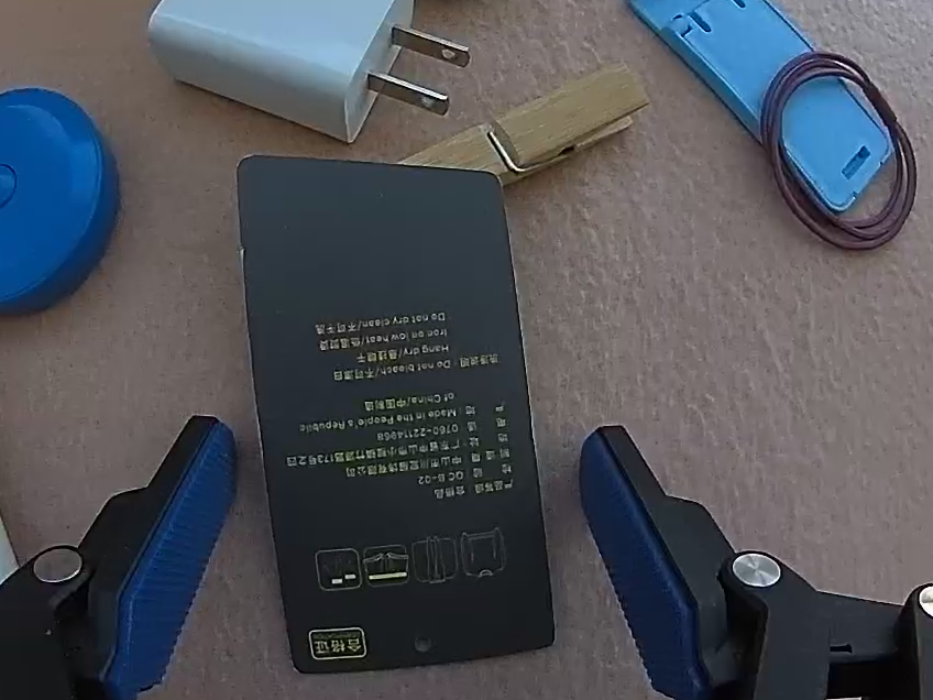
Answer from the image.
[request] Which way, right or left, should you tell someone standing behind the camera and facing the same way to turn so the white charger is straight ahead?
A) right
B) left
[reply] B) left
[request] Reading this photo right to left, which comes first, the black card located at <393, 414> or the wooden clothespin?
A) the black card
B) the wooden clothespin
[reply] B) the wooden clothespin
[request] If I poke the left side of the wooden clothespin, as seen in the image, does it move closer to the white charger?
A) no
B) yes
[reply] A) no
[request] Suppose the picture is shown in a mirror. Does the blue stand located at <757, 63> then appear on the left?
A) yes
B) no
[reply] A) yes
